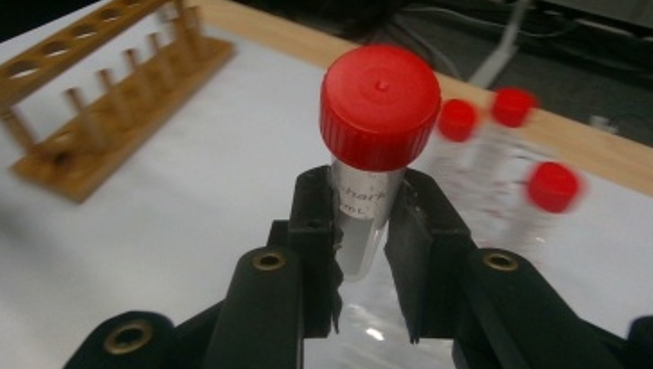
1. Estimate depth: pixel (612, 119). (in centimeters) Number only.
135
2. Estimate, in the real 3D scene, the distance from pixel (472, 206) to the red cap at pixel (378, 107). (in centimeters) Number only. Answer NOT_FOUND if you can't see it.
18
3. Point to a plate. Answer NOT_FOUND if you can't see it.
NOT_FOUND
